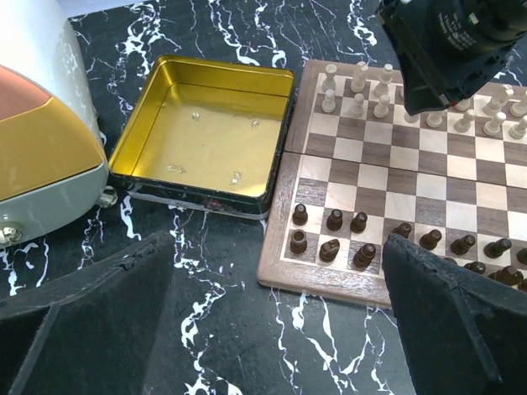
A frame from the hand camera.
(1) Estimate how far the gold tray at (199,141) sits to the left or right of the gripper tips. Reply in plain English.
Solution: To be in line with the gold tray at (199,141), the fingertips should slide 9.9cm to the left.
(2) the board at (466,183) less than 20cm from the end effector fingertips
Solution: no
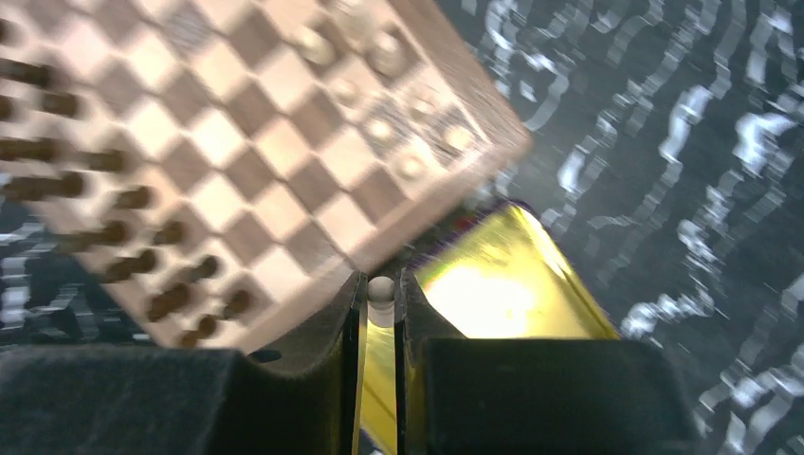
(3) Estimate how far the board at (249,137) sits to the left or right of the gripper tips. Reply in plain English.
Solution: To be in line with the board, the fingertips should slide 8.8cm to the left.
